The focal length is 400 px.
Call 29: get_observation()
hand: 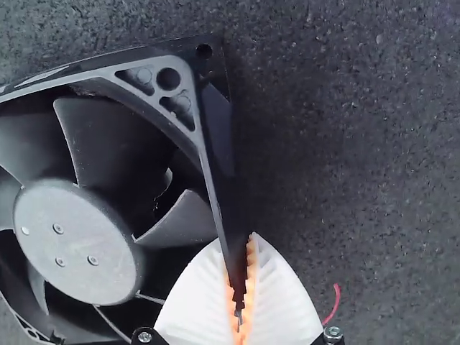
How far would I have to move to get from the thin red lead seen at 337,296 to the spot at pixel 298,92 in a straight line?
Roughly 7.6 cm in a straight line.
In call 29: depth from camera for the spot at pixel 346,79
Approximately 9.9 cm.
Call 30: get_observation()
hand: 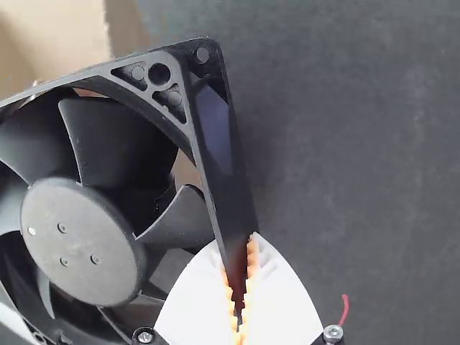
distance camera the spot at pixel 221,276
12.4 cm.
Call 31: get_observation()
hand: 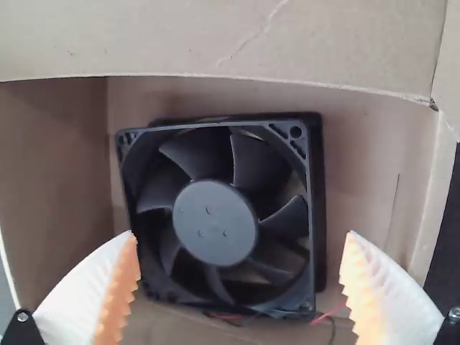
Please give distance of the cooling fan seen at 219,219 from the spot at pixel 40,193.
roughly 9.2 cm
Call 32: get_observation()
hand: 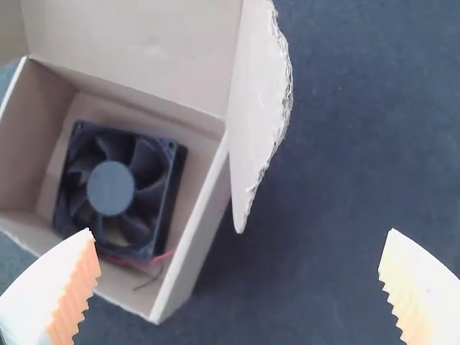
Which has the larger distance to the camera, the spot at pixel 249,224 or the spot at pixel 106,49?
The spot at pixel 249,224 is further away.
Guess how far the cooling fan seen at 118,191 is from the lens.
28.8 cm or so.
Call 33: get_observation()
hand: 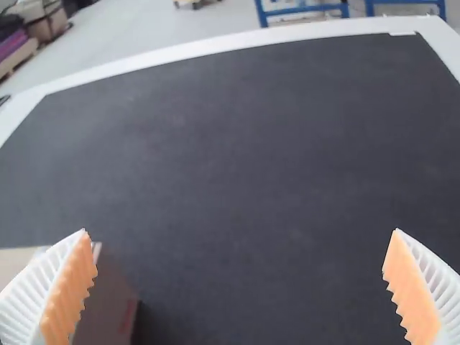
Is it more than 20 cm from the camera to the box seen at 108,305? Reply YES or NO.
YES
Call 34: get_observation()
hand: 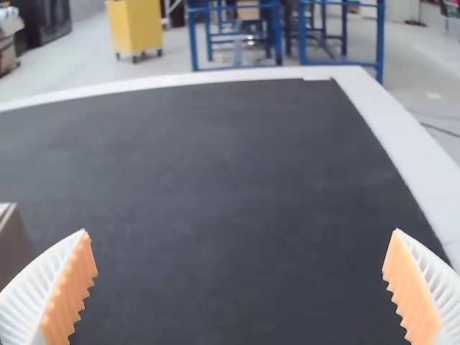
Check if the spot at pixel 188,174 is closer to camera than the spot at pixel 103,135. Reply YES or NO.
YES
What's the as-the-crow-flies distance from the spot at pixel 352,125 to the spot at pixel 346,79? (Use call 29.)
That's roughly 1.3 cm.
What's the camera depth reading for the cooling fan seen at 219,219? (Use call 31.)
17.6 cm, roughly.
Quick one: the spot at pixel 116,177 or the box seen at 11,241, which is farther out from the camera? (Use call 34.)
The more distant is the spot at pixel 116,177.
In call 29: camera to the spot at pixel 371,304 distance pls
Depth: 13.5 cm.
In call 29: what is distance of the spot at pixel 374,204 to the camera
The spot at pixel 374,204 sits about 11.5 cm away.
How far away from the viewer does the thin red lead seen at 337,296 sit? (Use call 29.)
Close to 13.5 cm.
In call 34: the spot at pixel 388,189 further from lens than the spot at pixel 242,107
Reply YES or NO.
NO
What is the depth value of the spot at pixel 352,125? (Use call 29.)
I'd estimate 10.5 cm.
